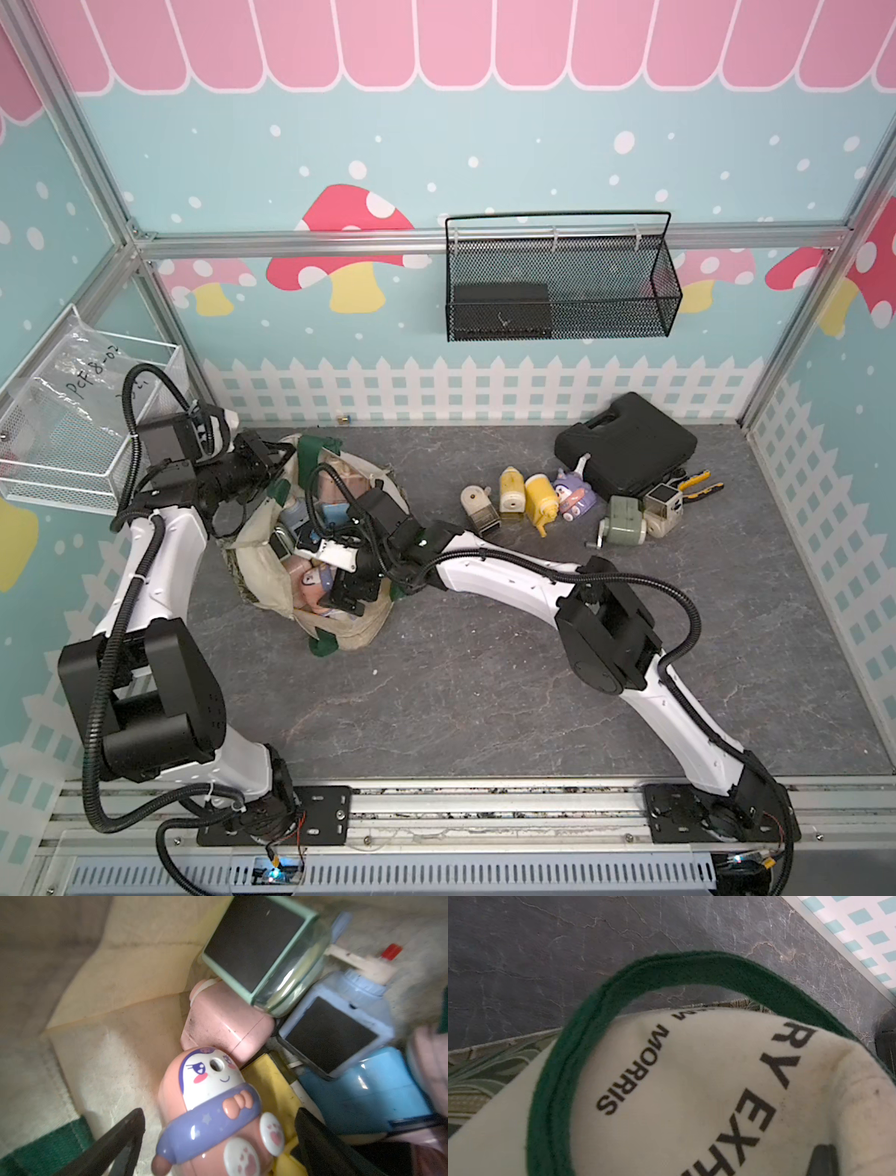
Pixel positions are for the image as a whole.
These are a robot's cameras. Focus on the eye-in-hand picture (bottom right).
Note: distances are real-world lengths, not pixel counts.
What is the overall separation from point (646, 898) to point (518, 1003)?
160 millimetres

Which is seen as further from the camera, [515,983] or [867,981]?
[867,981]

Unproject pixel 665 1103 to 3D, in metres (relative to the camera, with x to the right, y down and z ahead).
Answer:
(-0.001, 0.024, 0.134)

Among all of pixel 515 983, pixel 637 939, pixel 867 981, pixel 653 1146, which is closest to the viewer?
pixel 653 1146

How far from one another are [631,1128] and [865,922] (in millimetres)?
439

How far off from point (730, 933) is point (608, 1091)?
0.322 meters

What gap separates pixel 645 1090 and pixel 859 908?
408 millimetres

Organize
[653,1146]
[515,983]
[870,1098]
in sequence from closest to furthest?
[870,1098] → [653,1146] → [515,983]

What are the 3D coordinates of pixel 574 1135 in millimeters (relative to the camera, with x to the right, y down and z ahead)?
(-33, 35, 136)

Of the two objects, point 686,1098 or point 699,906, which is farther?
point 699,906

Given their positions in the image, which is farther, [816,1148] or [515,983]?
[515,983]

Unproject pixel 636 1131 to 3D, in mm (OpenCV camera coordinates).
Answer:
(-12, 33, 132)

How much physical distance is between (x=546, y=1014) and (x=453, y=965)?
0.193 feet

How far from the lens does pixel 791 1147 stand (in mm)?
102

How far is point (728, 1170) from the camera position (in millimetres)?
112

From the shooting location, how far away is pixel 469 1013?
0.906 ft

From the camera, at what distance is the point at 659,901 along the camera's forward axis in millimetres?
382

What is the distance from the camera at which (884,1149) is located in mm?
70

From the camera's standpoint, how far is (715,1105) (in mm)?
124

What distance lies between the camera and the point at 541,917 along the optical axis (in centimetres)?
31.8

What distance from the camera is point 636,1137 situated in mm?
131

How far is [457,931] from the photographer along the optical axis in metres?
0.286
